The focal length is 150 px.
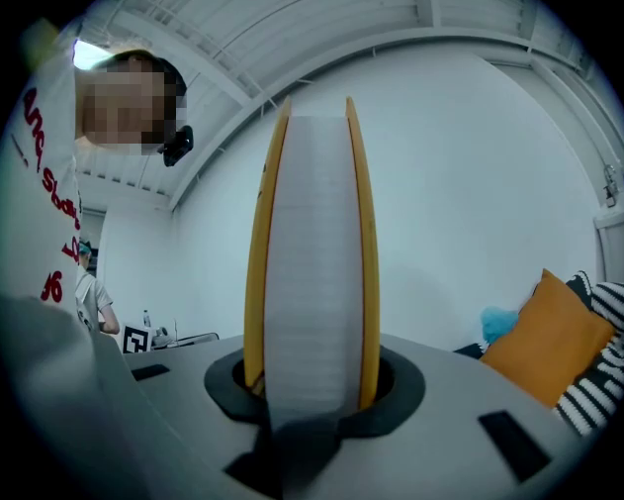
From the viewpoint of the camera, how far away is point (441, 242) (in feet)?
1.608

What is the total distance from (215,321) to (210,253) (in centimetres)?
60.7

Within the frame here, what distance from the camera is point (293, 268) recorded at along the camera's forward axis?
0.208ft

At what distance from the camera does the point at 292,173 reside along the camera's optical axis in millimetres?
75

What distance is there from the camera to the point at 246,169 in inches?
42.25

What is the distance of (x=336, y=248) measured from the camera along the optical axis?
2.60 inches

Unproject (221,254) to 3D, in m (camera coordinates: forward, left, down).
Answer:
(1.115, 0.745, 0.040)

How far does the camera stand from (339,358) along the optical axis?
0.054 meters

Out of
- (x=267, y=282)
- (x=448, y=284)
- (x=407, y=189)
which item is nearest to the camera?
(x=267, y=282)

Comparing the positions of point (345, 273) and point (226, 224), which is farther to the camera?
point (226, 224)

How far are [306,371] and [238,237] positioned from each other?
1.113 metres

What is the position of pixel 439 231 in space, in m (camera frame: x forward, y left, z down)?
(0.497, -0.519, -0.077)

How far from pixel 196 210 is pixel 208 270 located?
2.627ft

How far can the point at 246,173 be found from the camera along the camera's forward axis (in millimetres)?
1065

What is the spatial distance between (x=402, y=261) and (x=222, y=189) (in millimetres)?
1507

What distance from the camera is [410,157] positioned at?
0.559m

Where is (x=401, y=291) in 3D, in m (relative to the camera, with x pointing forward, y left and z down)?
(0.546, -0.369, 0.170)

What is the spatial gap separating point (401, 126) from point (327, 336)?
3.198 ft

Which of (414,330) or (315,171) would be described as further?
(414,330)

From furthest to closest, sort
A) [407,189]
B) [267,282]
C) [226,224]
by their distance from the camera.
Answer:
[226,224]
[407,189]
[267,282]

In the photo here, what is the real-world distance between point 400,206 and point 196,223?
187.5 cm

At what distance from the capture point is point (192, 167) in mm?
1297

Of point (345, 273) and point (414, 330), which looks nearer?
point (345, 273)
